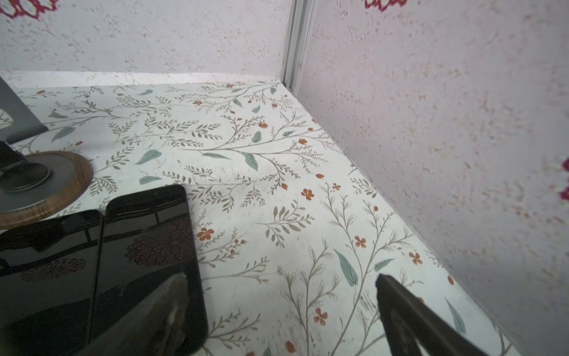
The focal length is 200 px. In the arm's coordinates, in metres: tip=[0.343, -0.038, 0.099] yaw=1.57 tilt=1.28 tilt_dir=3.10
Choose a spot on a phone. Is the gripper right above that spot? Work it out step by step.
Phone: pixel (147, 246)
Spot straight below the gripper: (267, 330)
Offset right in the image ≈ -0.108 m
Offset up in the image ≈ 0.052 m
Image right, in the arm's axes = (cos(yaw), sin(yaw)) = (cos(1.57), sin(1.57)) = (0.001, 1.000)
Image up, in the arm's axes = (-sin(yaw), cos(yaw)) = (-1.000, 0.001)
Move = offset right * image right + offset up * image up = -0.108 * (0.001, 1.000) + 0.052 * (-1.000, 0.001) = (-0.052, -0.108) m
Target = tip + move = (0.343, -0.038) + (-0.052, -0.108) = (0.291, -0.146) m
Length of the move = sqrt((-0.052)^2 + (-0.108)^2) = 0.120 m
Lined up (within 0.02 m)? 0.120 >= 0.02, so no
